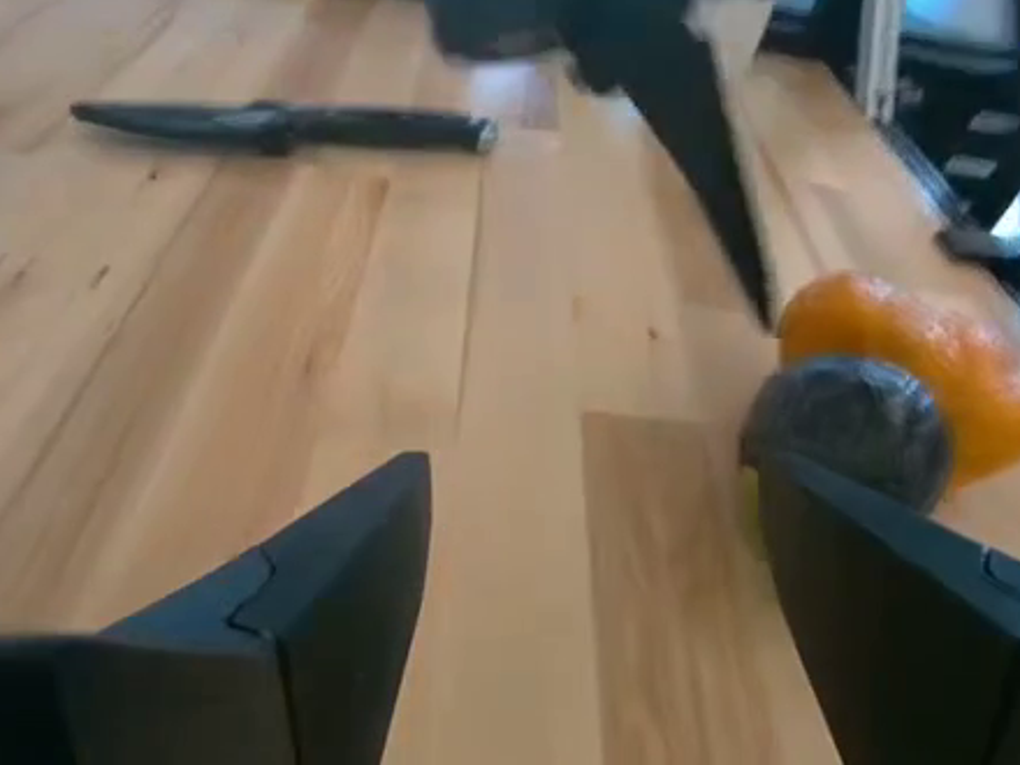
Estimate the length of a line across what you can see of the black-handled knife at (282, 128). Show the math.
Actual size ≈ 18.2 cm
Opposite edges: (112, 128), (494, 128)
Size in pixels = 494 - 112 = 382 px
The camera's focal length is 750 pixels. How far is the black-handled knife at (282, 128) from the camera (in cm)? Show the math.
Depth = focal length · actual size / size in pixels = 750 · 18.2 / 382 = 35.7 cm
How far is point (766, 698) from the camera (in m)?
0.20
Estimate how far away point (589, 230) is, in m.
0.36
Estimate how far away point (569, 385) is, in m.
0.28
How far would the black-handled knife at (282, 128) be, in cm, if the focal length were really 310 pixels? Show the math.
Depth = focal length · actual size / size in pixels = 310 · 18.2 / 382 = 14.8 cm
